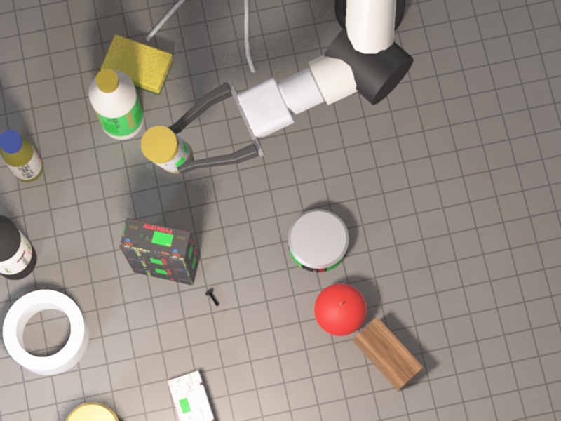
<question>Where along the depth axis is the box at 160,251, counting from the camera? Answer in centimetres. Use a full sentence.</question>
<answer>The estimated depth of the box at 160,251 from the camera is 179 cm.</answer>
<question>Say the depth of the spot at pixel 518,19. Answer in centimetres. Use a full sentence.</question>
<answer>From where the picture was taken, the spot at pixel 518,19 is about 204 cm away.</answer>
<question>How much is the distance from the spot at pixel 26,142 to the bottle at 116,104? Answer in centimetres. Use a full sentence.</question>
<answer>As the crow flies, the spot at pixel 26,142 to the bottle at 116,104 is 14 cm.</answer>
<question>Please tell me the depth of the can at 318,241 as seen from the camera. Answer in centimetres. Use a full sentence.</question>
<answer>The photo places the can at 318,241 at a depth of 192 cm.</answer>
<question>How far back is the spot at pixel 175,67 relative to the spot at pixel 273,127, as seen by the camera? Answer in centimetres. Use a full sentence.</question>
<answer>The depth of the spot at pixel 175,67 exceeds that of the spot at pixel 273,127 by 28 cm.</answer>
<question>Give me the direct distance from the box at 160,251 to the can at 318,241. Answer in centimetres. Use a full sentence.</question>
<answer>The actual distance between the box at 160,251 and the can at 318,241 is close to 25 cm.</answer>
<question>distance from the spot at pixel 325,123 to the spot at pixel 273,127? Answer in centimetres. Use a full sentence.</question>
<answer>A string stretched from the spot at pixel 325,123 to the spot at pixel 273,127 would measure 26 cm.</answer>
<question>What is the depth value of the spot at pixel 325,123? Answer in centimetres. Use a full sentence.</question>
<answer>The spot at pixel 325,123 has a depth from the camera of 200 cm.</answer>
